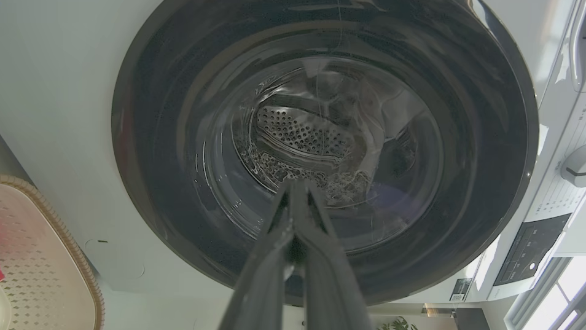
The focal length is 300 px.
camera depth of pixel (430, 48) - 29 cm.
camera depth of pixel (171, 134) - 36 cm.
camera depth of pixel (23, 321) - 41 cm.
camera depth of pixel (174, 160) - 37 cm.
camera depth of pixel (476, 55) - 29 cm.
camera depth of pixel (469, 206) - 34 cm.
